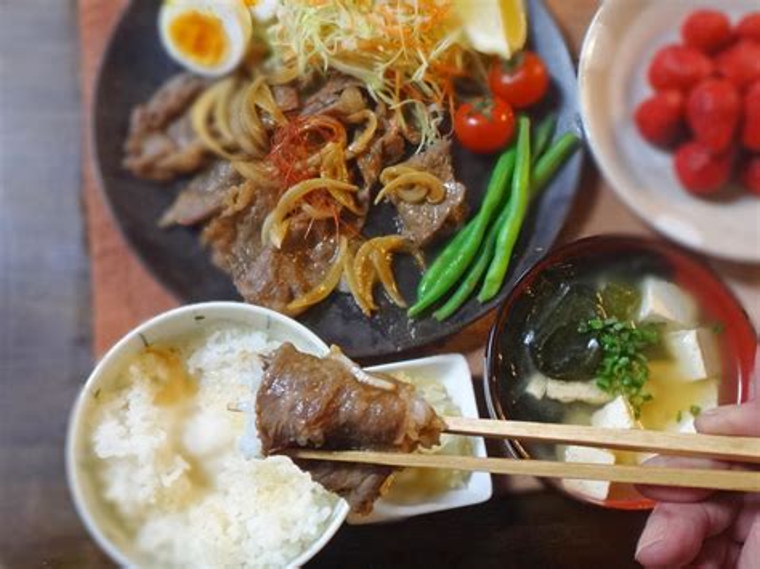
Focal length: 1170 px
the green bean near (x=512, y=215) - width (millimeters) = 9
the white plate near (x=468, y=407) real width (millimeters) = 75
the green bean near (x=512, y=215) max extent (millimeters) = 89
